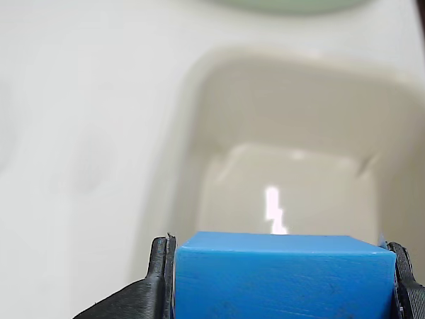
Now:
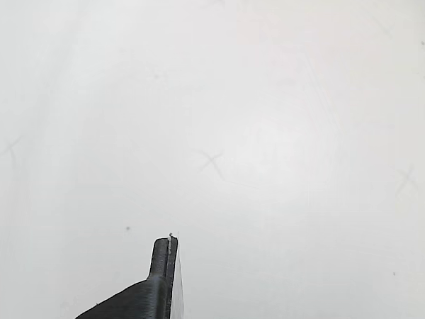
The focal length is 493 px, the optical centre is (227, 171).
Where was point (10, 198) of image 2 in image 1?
out of view
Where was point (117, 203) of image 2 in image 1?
out of view
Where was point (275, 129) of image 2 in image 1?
out of view
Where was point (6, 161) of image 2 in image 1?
out of view
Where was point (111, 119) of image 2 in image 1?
out of view
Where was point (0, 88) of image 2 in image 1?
out of view
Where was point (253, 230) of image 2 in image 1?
out of view
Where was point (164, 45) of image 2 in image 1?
out of view
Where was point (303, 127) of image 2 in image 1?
out of view
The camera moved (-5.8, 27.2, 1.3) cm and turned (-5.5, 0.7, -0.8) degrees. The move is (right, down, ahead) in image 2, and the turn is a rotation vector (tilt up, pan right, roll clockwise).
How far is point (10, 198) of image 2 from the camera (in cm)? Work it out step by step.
In image 1: out of view, so can't triangulate
Depth ≈ 26.7 cm
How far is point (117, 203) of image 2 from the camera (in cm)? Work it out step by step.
In image 1: out of view, so can't triangulate
Depth ≈ 27.5 cm
